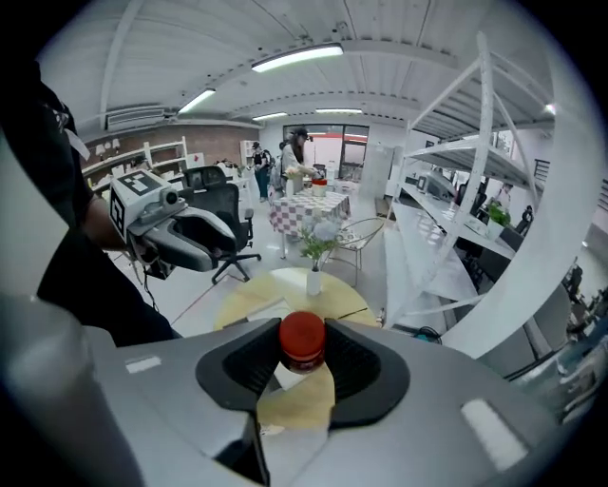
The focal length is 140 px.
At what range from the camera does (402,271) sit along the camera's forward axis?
1.519 m

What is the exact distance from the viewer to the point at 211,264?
0.463 ft

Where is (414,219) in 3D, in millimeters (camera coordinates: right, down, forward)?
(1526, -394, 1675)

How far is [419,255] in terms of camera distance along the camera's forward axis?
1.038 m

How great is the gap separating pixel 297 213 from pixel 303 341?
1380 millimetres

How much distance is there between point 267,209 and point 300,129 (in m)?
2.137

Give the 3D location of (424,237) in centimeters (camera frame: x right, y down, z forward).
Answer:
(130.0, -11.3, 128.6)

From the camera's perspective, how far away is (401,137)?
11.332 ft

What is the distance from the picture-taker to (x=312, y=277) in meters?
0.521

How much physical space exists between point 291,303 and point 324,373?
27.2cm

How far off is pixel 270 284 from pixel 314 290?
20.2 centimetres

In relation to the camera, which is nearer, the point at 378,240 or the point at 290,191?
the point at 290,191

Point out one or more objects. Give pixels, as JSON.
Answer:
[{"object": "red cap", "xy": [301, 340]}]

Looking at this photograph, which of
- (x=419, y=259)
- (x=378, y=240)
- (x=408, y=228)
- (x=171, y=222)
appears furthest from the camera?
(x=378, y=240)

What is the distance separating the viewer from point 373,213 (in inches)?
138.07

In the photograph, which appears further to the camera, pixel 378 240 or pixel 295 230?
pixel 378 240

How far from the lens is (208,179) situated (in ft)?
2.833

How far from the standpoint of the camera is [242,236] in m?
1.313
